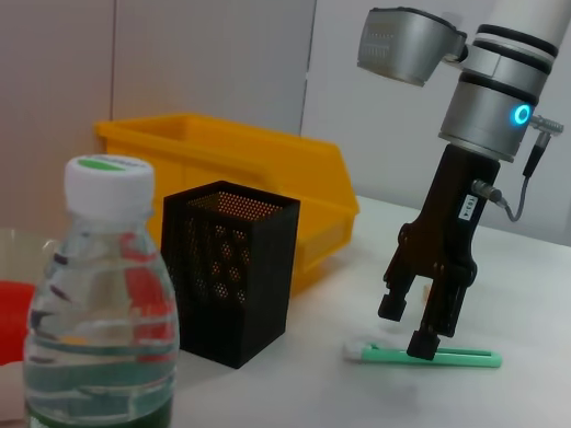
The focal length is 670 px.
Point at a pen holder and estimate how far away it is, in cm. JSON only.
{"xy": [227, 243], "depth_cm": 44.4}
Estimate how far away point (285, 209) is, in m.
0.473
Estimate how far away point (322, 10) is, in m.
0.960
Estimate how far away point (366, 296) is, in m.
0.619
